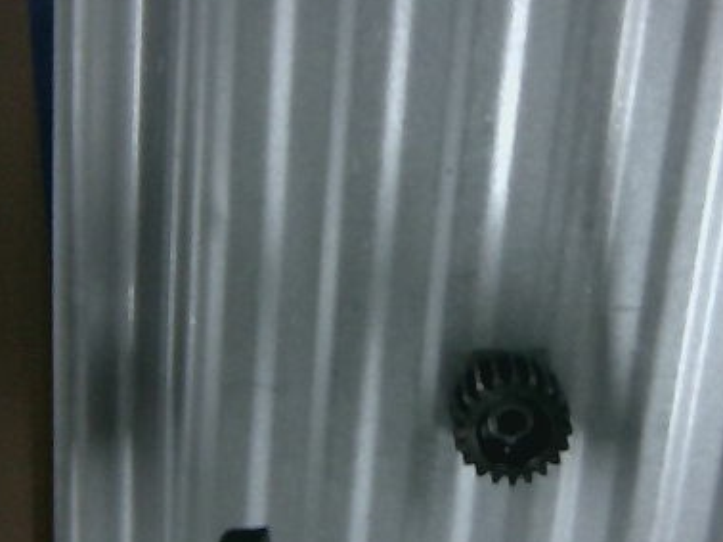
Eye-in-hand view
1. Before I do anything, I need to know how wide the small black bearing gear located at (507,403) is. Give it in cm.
2.1 cm
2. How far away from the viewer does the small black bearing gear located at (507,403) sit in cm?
15.9 cm
